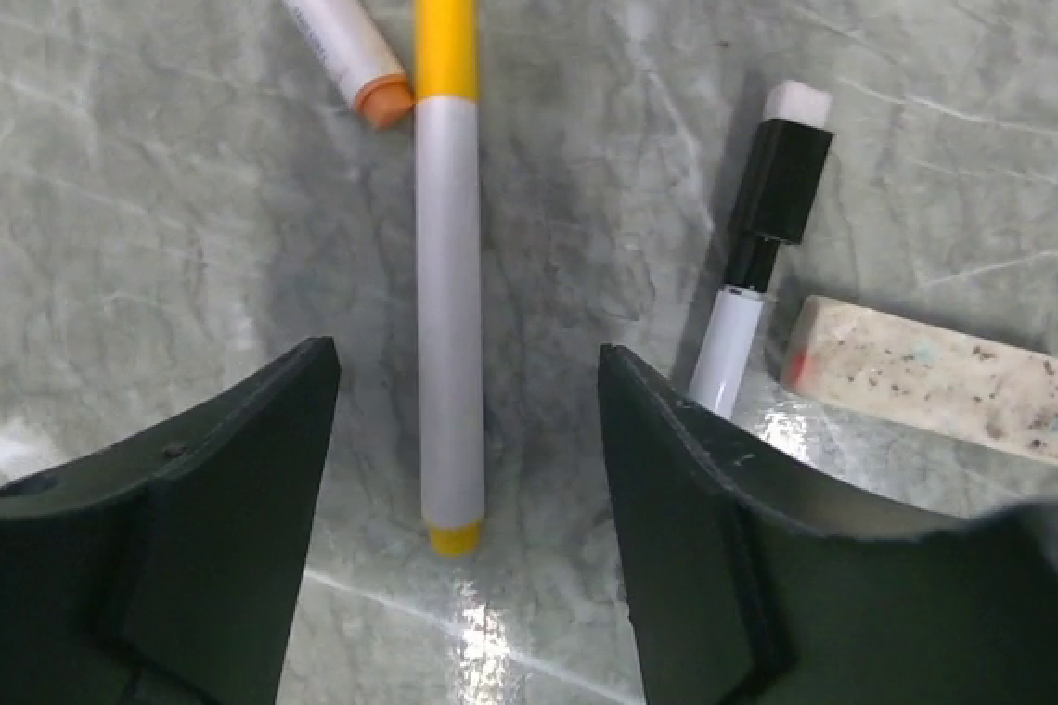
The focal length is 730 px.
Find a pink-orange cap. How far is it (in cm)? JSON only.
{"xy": [385, 102], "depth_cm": 14.7}
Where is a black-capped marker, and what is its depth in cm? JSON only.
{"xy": [767, 249], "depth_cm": 14.2}
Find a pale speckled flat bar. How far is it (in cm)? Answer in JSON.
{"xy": [934, 377], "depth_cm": 13.9}
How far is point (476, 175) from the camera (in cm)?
15.1
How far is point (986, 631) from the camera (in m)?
0.04
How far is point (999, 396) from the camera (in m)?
0.14
